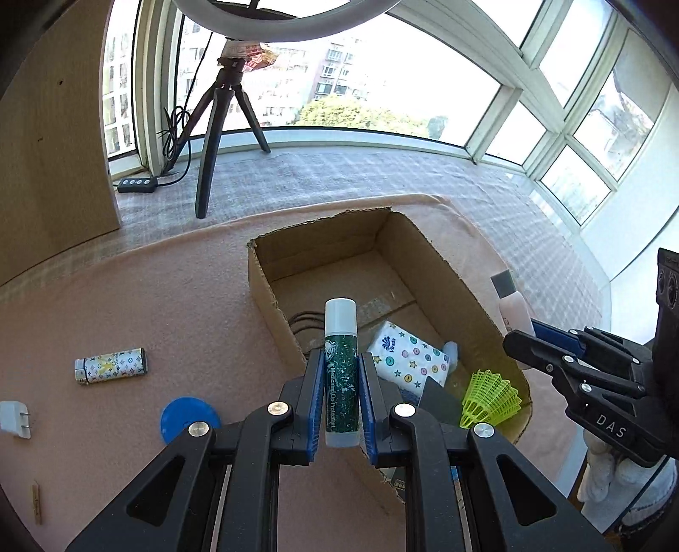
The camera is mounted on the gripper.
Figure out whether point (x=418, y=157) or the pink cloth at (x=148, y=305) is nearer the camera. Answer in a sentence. Between the pink cloth at (x=148, y=305) and point (x=418, y=157), the one that comes first in depth is the pink cloth at (x=148, y=305).
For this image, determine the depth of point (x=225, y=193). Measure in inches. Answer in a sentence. Seen from the camera, point (x=225, y=193) lies at a depth of 12.2 in.
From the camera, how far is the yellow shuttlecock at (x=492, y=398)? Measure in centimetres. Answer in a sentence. The yellow shuttlecock at (x=492, y=398) is at a depth of 18.8 cm.
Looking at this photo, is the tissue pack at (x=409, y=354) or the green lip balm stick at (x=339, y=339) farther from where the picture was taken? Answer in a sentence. From the camera's viewpoint, the farther of the tissue pack at (x=409, y=354) and the green lip balm stick at (x=339, y=339) is the tissue pack.
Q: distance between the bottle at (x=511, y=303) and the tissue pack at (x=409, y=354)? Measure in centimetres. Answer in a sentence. The estimated distance from the tissue pack at (x=409, y=354) to the bottle at (x=511, y=303) is 9.7 cm.
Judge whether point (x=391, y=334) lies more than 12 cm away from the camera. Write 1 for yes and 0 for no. 1
